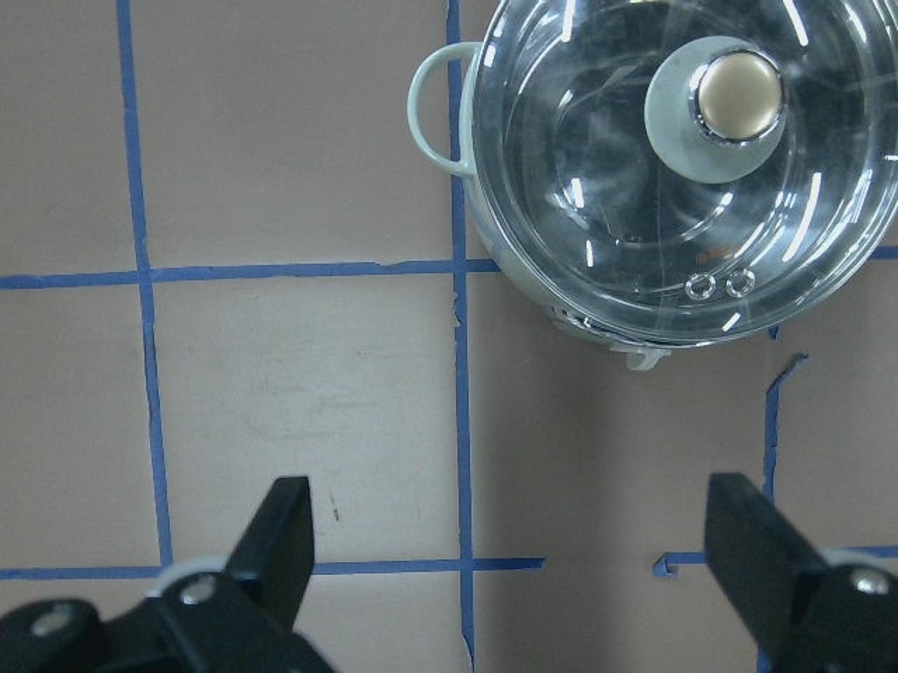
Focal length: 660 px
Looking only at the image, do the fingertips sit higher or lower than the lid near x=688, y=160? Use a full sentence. In the image, the fingertips appear lower than the lid near x=688, y=160.
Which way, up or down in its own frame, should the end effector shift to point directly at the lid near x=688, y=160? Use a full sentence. To aim directly at the lid near x=688, y=160, the end effector must shift, in its own frame, up.
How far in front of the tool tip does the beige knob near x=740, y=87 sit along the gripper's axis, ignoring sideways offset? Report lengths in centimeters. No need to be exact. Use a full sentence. The approach depth from the fingertips to the beige knob near x=740, y=87 is about 16cm.
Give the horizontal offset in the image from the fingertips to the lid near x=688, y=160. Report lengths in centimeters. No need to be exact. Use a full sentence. Measured left/right from the fingertips, the lid near x=688, y=160 sits 9cm right.
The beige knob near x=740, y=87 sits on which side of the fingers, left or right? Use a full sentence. In this image, the beige knob near x=740, y=87 sits on the gripper's right.
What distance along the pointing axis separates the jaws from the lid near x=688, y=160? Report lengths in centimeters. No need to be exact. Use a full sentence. The lid near x=688, y=160 lies ahead of the gripper tips, along the gripper axis, by 18cm.
